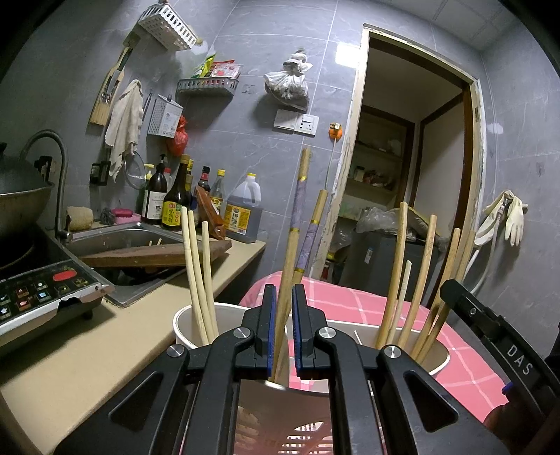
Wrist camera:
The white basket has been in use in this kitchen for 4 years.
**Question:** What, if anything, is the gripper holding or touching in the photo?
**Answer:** The gripper does not appear to be holding anything, although its black fingers extend in front of the white basket containing wooden sticks.

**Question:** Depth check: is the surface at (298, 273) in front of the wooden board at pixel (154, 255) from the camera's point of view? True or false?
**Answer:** true

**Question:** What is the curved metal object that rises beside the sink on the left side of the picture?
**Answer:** It is a faucet.

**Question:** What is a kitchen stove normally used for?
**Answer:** Cooking or heating food.

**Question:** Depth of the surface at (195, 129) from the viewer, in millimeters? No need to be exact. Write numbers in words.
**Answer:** eight hundred twenty-one millimetres

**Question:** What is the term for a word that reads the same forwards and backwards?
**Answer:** Such a word is called a palindrome.

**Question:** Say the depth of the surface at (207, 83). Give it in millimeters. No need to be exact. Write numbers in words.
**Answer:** six hundred seventy-nine millimetres

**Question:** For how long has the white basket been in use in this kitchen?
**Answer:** 4 years.

